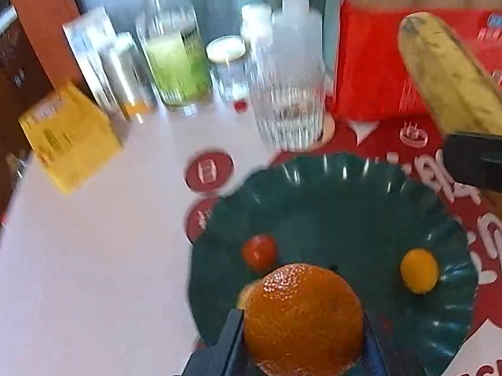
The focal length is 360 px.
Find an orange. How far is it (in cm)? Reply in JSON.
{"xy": [302, 315], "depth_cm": 9.9}
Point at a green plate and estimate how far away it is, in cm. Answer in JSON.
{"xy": [347, 213], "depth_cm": 32.6}
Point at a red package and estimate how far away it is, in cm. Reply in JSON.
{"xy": [373, 86], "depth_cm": 35.2}
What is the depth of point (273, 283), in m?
0.107
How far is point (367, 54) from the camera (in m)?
0.315
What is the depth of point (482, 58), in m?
0.341
